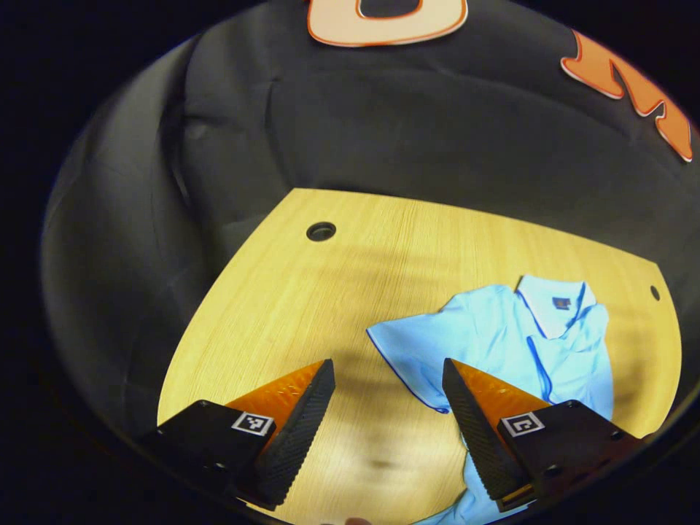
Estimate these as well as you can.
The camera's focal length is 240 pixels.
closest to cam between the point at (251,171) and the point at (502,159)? The point at (502,159)
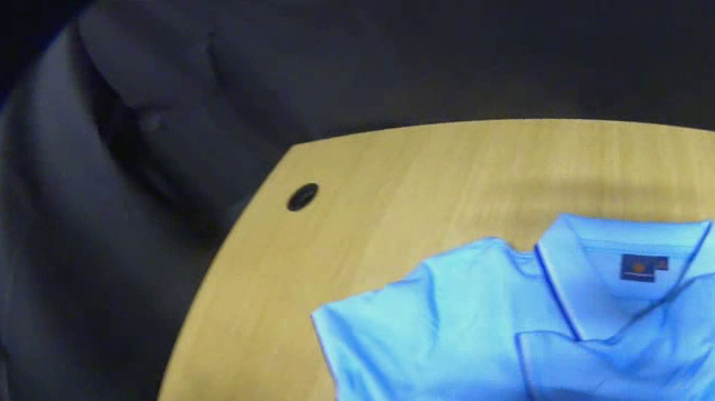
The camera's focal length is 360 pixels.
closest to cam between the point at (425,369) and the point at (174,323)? The point at (425,369)
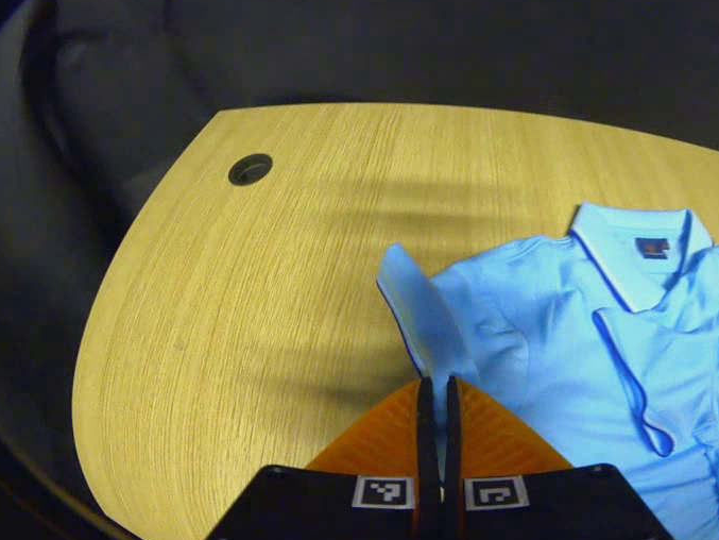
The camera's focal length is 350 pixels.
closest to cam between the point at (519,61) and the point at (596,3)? The point at (596,3)
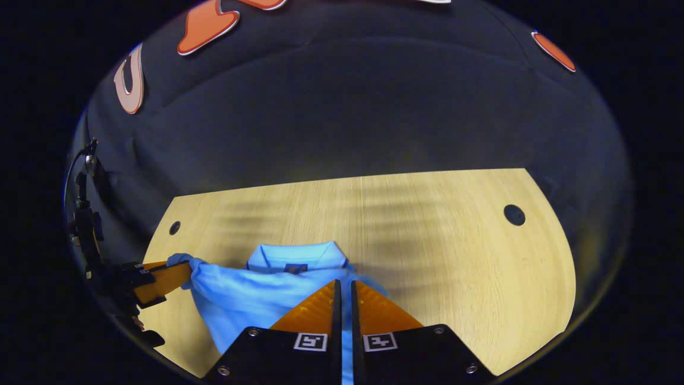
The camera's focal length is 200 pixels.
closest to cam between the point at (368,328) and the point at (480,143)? The point at (368,328)
